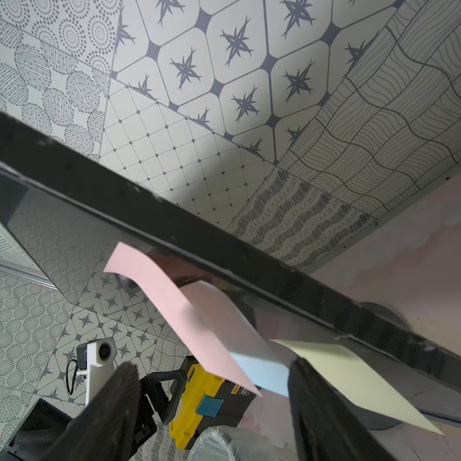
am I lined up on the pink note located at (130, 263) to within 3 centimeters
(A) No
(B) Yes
A

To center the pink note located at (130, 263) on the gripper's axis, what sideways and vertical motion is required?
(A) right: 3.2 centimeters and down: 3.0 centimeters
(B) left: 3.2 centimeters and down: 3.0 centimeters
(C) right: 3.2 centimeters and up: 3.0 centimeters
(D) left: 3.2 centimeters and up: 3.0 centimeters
D

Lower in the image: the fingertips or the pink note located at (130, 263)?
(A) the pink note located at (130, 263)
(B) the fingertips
B

